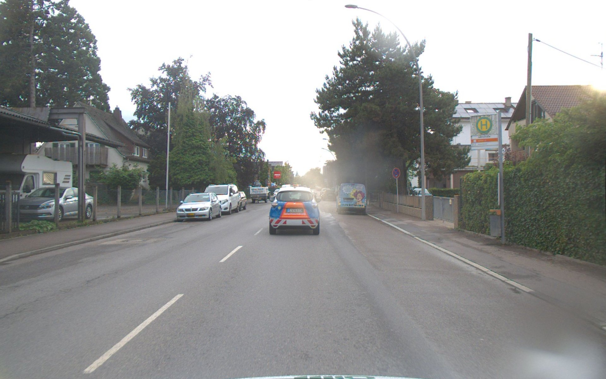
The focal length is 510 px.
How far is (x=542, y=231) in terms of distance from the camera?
11980 mm

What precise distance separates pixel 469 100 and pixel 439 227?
56.2m

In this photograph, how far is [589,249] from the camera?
10085 millimetres

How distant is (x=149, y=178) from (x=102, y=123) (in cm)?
750

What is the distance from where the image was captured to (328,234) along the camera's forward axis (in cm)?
1690

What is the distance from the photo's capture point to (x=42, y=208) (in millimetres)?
20756

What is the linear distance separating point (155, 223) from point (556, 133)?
17334 mm

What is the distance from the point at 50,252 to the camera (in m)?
13.7

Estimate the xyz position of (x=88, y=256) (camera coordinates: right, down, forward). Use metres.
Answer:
(-5.38, 1.65, 12.50)

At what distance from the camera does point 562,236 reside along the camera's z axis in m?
11.1

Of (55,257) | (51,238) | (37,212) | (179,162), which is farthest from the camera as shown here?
(179,162)

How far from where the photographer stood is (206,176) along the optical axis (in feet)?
138

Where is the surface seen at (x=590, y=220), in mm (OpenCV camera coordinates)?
(5517, 637, 9970)

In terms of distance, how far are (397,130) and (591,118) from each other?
31436mm

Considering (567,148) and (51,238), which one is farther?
(51,238)

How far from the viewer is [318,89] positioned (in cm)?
3694

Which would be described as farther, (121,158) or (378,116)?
(121,158)

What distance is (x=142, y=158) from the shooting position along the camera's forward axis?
182 feet

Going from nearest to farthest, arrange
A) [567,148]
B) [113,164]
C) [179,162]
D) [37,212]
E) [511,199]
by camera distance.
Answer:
1. [567,148]
2. [511,199]
3. [37,212]
4. [179,162]
5. [113,164]

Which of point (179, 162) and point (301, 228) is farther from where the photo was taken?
point (179, 162)

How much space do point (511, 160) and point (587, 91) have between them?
6.07m

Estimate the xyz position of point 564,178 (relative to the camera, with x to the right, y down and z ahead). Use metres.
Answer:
(5.40, -0.16, 10.73)

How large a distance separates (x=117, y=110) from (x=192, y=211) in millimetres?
37534
